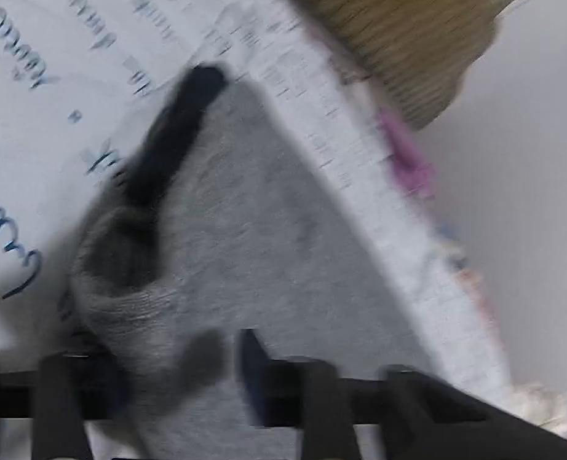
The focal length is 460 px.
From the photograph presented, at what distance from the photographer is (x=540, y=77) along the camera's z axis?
188.1cm

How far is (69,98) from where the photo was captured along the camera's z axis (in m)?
0.167

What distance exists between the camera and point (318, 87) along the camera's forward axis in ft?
1.721

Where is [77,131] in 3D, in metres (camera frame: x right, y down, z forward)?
(-0.080, -0.039, 0.164)

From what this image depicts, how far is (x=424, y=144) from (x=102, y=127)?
2.155 meters

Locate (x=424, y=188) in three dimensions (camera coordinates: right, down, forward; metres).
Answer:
(0.324, -0.092, 1.012)

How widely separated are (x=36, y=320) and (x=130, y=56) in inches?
6.18

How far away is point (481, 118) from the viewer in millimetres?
2030

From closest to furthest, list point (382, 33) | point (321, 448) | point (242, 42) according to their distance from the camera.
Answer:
point (321, 448)
point (242, 42)
point (382, 33)

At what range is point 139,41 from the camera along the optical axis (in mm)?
234

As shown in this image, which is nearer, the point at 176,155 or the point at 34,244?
the point at 34,244

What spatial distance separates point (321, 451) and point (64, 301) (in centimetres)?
9.7

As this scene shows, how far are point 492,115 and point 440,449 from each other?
7.377 ft

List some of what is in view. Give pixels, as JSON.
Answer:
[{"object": "grey sock", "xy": [243, 236]}]

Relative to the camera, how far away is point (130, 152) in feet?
0.607

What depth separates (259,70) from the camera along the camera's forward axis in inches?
14.94

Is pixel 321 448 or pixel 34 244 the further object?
pixel 34 244

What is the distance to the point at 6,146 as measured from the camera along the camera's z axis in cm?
13.1
